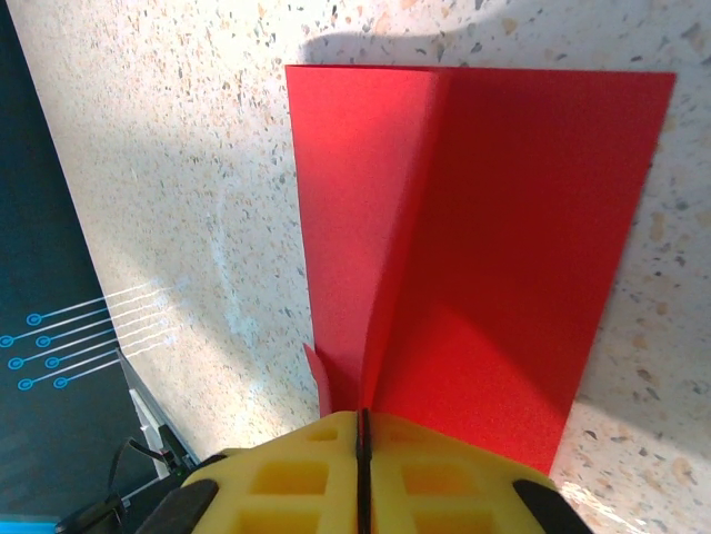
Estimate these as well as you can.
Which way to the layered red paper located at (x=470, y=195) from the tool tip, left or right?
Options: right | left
right
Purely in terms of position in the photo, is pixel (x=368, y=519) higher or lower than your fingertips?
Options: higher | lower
lower
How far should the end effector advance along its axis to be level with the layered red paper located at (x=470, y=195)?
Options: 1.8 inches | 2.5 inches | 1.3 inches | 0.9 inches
0.9 inches
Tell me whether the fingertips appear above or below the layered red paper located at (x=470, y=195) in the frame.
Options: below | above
below
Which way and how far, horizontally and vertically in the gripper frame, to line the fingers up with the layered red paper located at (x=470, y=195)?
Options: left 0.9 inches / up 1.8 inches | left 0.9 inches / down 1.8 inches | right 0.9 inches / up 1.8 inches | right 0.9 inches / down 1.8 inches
right 0.9 inches / up 1.8 inches
